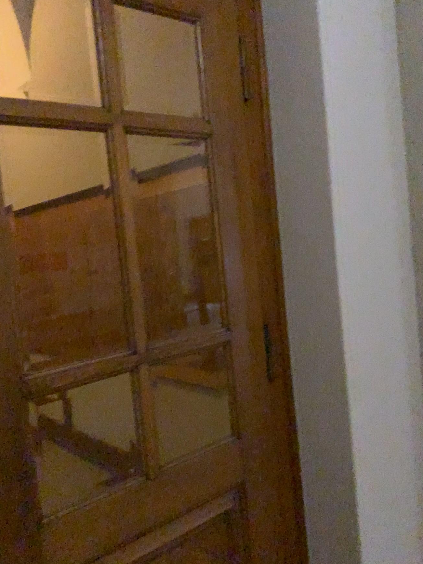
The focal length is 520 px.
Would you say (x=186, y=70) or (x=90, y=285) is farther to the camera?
(x=90, y=285)

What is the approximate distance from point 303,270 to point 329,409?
0.51 meters

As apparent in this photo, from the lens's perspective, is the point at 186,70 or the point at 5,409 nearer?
the point at 5,409

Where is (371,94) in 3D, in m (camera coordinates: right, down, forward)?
(0.60, -0.70, 1.92)

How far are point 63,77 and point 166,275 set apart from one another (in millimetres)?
2015

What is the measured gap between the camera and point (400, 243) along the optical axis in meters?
2.04

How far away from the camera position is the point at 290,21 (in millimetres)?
1779

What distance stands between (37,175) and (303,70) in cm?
350

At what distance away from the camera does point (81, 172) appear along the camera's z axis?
4181 mm

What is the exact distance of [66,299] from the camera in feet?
14.5

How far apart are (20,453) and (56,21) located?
382 cm

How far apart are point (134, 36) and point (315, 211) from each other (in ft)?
7.09

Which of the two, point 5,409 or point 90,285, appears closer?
point 5,409

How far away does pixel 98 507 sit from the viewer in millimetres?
1446

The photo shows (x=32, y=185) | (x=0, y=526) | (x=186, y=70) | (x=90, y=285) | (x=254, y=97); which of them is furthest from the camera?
(x=32, y=185)

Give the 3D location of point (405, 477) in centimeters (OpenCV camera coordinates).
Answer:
(77, 78, 206)

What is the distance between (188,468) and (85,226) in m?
2.75

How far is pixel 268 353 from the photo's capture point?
193 centimetres

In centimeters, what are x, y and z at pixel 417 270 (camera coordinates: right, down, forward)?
(83, -5, 208)

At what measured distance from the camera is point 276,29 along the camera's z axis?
1.83 metres

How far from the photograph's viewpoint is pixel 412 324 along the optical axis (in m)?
2.09

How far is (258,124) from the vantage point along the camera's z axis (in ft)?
6.21

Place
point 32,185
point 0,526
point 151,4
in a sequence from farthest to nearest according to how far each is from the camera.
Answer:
1. point 32,185
2. point 151,4
3. point 0,526
